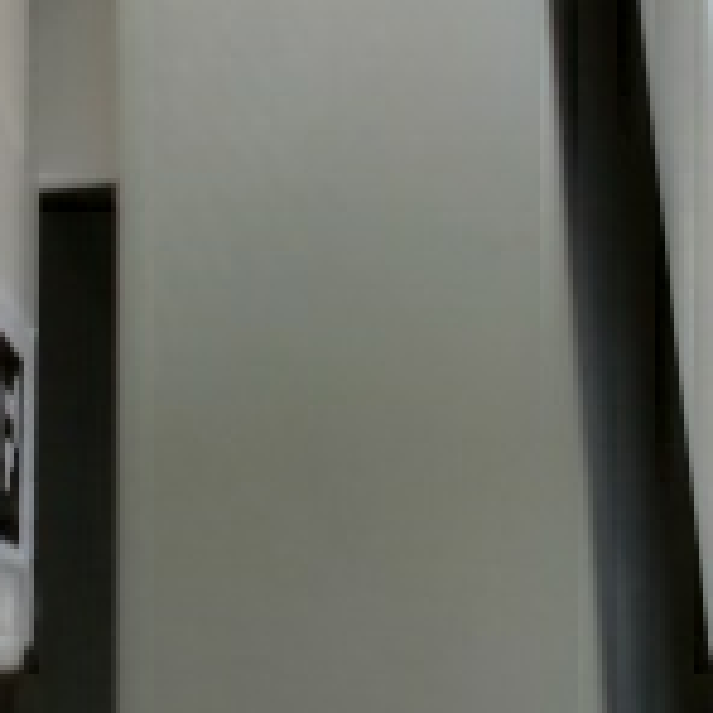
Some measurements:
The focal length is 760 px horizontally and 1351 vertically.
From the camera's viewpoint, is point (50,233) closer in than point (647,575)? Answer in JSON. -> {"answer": true}
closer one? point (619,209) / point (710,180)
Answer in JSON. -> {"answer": "point (710,180)"}
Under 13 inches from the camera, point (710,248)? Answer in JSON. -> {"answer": true}
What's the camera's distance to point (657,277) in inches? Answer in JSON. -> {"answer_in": 7.2}
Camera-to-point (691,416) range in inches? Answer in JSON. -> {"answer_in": 7.2}
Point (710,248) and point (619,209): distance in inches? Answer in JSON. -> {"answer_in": 0.9}
